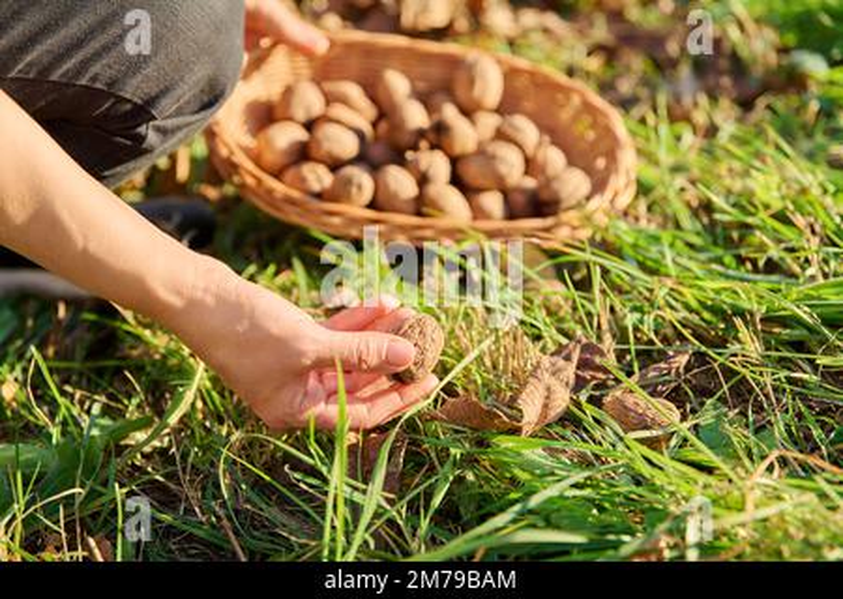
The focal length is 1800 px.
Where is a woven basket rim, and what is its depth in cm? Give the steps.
Position in the image: (517, 229)
Edges: (210, 146), (634, 165)
Apparent span = sqrt((634 - 210)**2 + (165 - 146)**2) = 424 px
Actual span ~ 30.1 cm
Distance from the camera = focal length * actual span / apparent span = 1800 * 30.1 / 424 = 127.8 cm
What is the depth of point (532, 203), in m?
1.310
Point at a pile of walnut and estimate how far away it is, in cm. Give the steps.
Position in the image: (418, 150)
Edges: (261, 131), (587, 176)
Apparent span = sqrt((587 - 261)**2 + (176 - 131)**2) = 329 px
Actual span ~ 24.2 cm
Distance from the camera = focal length * actual span / apparent span = 1800 * 24.2 / 329 = 132.4 cm
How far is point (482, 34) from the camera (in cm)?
154.9
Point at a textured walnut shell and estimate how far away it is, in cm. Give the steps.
Position in the image: (641, 414)
Edges: (604, 401), (677, 422)
Apparent span = sqrt((677 - 604)**2 + (422 - 401)**2) = 76 px
Actual span ~ 4.4 cm
Distance from the camera = focal length * actual span / apparent span = 1800 * 4.4 / 76 = 104.2 cm
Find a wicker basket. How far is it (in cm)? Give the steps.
Position in the image: (426, 73)
Edges: (216, 122), (632, 152)
Apparent span = sqrt((632 - 216)**2 + (152 - 122)**2) = 417 px
Actual span ~ 31.6 cm
Distance from the camera = focal length * actual span / apparent span = 1800 * 31.6 / 417 = 136.4 cm
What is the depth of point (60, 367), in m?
1.222
